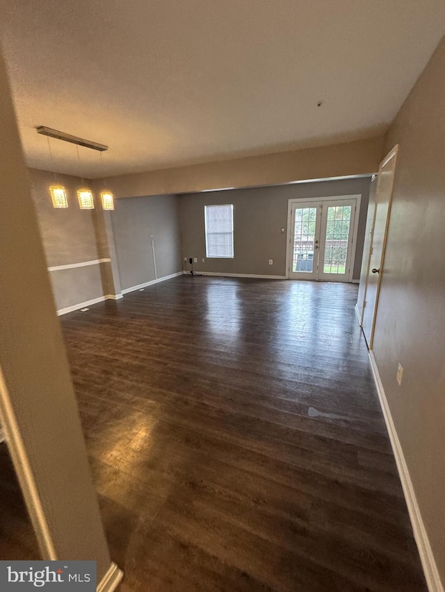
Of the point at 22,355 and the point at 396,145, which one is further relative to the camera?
the point at 396,145

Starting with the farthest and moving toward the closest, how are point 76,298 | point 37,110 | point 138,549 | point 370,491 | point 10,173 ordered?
point 76,298 → point 37,110 → point 370,491 → point 138,549 → point 10,173

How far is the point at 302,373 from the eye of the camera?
2.64 meters

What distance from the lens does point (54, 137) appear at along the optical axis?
2670 mm

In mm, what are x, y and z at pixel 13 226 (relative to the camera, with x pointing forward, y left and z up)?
(689, 573, 191)

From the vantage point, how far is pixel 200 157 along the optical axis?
12.2 ft

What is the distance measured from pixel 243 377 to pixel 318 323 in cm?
186

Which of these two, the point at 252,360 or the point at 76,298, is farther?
the point at 76,298

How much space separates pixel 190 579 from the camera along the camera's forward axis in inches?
44.4

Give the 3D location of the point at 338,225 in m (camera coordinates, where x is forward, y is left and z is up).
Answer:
(6.11, -2.83, 1.71)

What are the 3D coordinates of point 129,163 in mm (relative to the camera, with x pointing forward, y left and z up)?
(3941, 1455, 2082)

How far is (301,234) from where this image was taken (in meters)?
6.56

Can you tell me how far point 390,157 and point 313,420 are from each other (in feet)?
8.52

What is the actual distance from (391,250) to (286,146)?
6.37 ft

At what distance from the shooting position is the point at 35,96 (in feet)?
6.24

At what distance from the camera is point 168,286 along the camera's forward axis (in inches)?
262

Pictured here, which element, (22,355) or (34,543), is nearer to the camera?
(22,355)

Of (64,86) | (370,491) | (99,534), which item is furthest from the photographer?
(64,86)

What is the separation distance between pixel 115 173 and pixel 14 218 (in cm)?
473

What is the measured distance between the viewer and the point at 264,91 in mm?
1937

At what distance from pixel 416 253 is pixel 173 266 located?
22.2ft

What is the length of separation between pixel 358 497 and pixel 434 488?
0.46 metres

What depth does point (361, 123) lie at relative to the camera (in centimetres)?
260
